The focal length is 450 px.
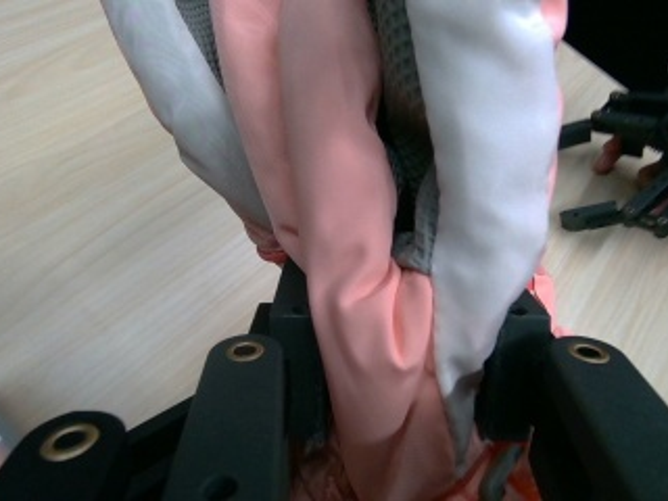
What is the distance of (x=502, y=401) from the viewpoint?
7.7 cm

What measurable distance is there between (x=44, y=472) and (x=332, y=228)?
0.047 meters

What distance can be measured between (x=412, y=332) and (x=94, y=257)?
24.5 centimetres

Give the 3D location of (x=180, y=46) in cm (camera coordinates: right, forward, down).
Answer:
(-2.6, 7.7, -3.5)

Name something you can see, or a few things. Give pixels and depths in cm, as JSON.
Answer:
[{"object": "glove", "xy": [376, 209], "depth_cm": 7.1}]

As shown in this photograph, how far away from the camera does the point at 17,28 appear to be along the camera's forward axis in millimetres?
326

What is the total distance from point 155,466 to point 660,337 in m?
0.390

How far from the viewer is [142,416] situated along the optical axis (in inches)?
9.24

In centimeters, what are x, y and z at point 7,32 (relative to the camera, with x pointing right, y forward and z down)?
(-22.8, 32.2, -15.2)

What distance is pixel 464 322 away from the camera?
7.2 centimetres

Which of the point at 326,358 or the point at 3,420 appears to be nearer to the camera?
the point at 326,358

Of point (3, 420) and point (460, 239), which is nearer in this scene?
point (460, 239)

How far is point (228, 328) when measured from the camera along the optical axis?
26.5 centimetres

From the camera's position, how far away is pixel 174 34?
3.03 inches

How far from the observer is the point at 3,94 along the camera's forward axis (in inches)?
11.81

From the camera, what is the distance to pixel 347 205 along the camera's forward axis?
0.070 m

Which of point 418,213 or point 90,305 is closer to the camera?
point 418,213
